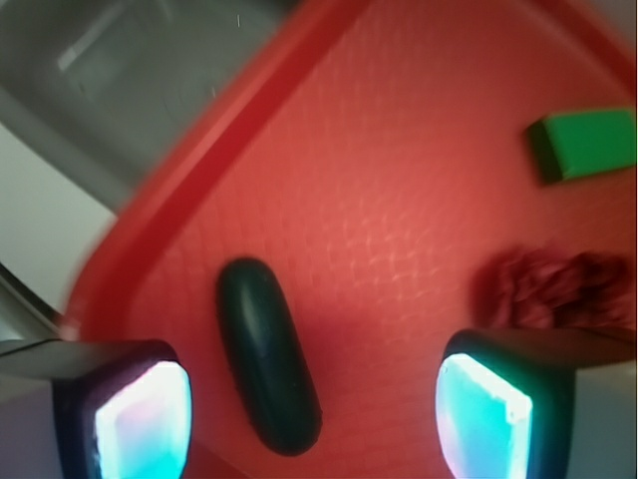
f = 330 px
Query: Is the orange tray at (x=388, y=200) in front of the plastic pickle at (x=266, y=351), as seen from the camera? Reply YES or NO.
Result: NO
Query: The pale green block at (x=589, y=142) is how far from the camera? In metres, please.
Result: 0.140 metres
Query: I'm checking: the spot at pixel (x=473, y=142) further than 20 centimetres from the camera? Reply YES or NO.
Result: NO
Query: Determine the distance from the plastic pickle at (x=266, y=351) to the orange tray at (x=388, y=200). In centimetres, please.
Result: 8.0 centimetres
